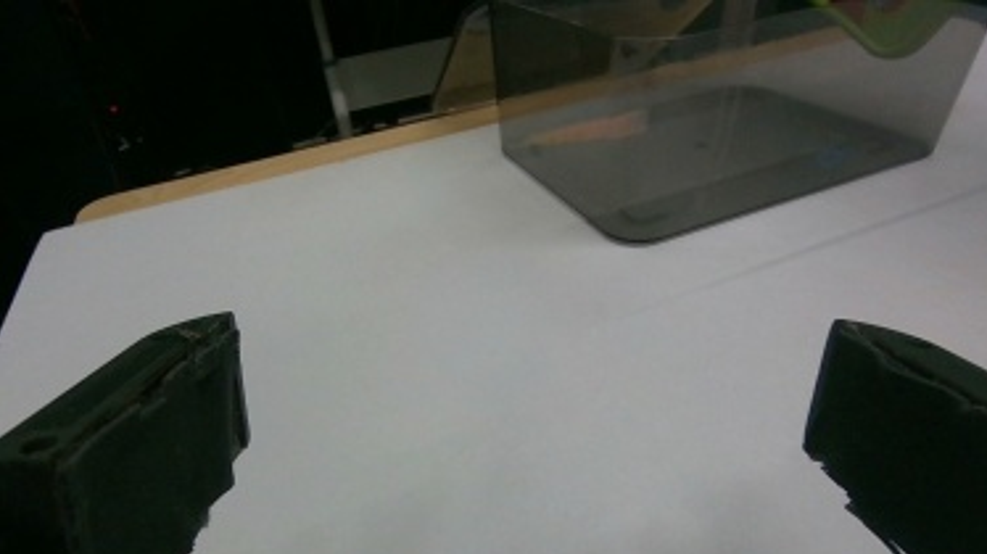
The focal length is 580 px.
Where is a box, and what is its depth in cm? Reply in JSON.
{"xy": [695, 109], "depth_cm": 25.3}
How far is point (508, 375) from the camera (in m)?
0.229
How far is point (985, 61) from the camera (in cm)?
44.8
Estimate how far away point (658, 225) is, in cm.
28.6
